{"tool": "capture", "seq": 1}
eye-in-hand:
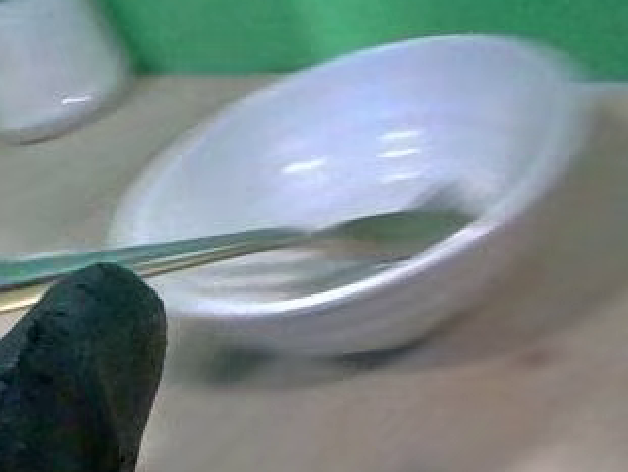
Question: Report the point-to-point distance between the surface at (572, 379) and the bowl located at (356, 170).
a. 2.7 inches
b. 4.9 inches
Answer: b

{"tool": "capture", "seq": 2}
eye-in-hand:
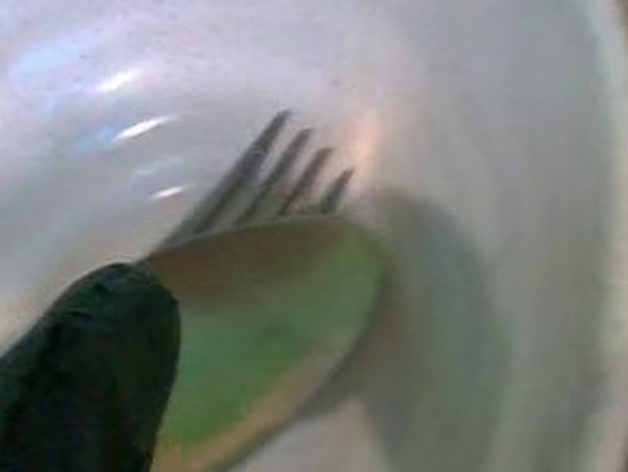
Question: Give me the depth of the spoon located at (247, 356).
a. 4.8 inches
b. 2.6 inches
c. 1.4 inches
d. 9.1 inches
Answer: a

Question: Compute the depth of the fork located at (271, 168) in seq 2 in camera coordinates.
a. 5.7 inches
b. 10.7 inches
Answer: a

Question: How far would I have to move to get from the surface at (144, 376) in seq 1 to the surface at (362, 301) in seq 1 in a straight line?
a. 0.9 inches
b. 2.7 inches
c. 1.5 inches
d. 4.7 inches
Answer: d

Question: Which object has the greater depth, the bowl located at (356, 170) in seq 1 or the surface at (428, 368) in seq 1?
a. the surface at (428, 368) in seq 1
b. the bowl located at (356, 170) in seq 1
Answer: b

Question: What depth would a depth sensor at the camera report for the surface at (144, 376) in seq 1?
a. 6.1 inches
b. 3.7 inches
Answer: b

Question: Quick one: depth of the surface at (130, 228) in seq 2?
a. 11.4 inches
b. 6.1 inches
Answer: b

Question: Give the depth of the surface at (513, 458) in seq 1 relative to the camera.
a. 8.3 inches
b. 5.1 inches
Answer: a

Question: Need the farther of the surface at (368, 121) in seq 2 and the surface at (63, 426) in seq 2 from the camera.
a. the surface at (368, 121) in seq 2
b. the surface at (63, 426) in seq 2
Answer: a

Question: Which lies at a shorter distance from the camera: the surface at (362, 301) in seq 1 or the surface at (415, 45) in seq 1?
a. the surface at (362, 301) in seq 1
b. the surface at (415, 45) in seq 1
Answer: a

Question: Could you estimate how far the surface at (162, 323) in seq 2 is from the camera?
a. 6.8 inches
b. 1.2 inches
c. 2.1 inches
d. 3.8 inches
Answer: d

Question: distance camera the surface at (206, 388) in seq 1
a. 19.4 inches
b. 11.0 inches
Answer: b

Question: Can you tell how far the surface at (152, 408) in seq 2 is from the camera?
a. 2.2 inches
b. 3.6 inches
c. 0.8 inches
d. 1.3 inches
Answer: b

